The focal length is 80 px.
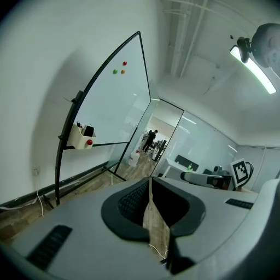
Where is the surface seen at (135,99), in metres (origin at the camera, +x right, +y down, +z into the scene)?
(-0.061, -0.476, 0.910)

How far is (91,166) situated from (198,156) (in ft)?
9.221

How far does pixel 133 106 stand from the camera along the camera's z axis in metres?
0.960

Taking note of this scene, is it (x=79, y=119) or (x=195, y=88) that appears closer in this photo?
(x=79, y=119)

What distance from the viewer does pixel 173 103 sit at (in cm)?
233.8

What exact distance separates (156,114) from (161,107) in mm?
341

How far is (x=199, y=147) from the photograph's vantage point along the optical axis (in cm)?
217.0

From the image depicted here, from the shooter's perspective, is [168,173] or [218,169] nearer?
[218,169]

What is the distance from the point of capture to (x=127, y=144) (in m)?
1.577

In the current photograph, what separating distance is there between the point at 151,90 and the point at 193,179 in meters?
2.219

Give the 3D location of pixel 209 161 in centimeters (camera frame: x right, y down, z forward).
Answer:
(220.7, 69.8, 209.3)

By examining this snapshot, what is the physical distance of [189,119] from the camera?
2.234 metres

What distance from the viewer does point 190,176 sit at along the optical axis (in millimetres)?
170

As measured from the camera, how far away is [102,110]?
1.807 ft

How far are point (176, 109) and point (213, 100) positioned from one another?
4.615 feet

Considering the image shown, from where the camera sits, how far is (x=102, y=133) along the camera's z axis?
0.684 metres

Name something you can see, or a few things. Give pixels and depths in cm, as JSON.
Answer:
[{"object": "box", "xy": [80, 137], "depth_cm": 37.4}]
